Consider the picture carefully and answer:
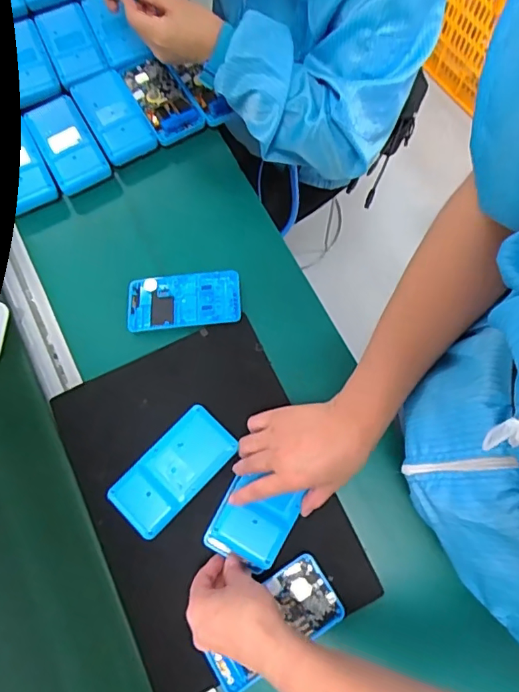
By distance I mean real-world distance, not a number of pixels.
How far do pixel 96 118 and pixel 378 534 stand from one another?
628 mm

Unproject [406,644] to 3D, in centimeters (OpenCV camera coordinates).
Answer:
(14.5, 29.4, 49.5)

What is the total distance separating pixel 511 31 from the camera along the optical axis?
31.9 centimetres

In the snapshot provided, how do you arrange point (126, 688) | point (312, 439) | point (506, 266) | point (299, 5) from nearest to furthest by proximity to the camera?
point (506, 266) < point (312, 439) < point (126, 688) < point (299, 5)

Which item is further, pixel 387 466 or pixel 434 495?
pixel 387 466

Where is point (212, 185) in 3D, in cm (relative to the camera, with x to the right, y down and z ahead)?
(-6.4, -21.8, 68.1)

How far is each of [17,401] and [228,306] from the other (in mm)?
272

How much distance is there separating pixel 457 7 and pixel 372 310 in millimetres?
858

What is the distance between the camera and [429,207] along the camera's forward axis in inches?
61.43

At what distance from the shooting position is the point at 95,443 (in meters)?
0.569

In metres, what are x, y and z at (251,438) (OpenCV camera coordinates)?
(-0.008, 0.092, 0.499)

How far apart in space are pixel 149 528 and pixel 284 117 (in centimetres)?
49.4

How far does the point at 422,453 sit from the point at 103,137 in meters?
0.558

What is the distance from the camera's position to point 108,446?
56.9cm

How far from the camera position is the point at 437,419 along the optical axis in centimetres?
39.9

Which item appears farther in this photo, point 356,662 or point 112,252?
point 112,252

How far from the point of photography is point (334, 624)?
19.76 inches

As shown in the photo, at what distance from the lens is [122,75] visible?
2.300 ft

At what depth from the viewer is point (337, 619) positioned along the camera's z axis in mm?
504

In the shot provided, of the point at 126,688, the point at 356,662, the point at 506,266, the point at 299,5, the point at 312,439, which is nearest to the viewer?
the point at 506,266

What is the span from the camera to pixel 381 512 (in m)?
0.545

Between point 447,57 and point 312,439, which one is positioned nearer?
point 312,439

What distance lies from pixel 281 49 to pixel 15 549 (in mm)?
615
